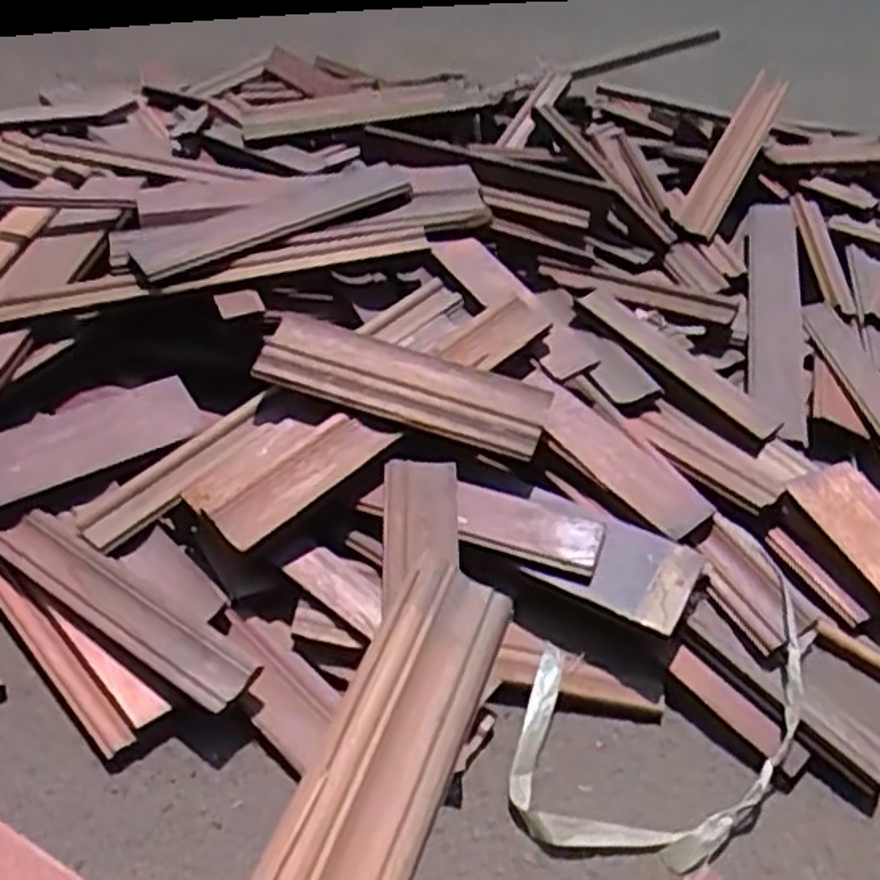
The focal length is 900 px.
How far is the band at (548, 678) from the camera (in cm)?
73.1
